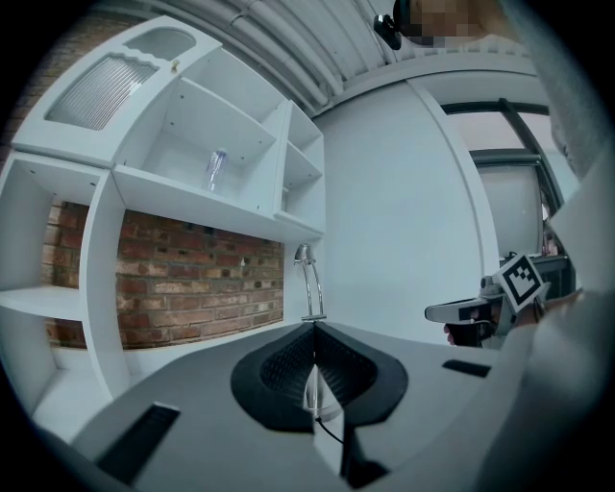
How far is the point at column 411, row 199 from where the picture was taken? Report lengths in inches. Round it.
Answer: That's 28in.
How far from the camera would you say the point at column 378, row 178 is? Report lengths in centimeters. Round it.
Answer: 84cm from the camera.
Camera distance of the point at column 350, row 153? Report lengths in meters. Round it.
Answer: I'd say 0.98m.
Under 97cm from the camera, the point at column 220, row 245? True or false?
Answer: True.
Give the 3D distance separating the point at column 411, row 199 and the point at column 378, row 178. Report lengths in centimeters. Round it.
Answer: ~26cm
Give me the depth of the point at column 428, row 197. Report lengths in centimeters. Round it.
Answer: I'd say 65cm.
